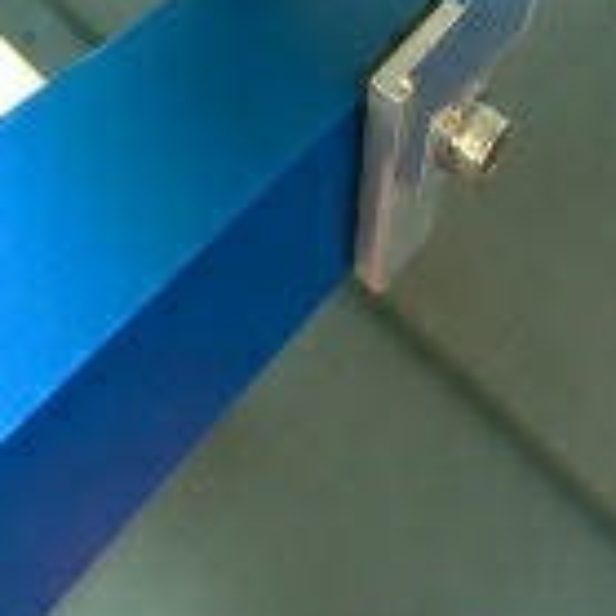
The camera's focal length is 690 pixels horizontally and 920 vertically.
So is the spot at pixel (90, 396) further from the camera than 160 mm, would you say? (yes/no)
No
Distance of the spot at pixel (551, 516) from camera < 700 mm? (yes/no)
Yes
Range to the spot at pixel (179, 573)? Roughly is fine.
About 290 mm
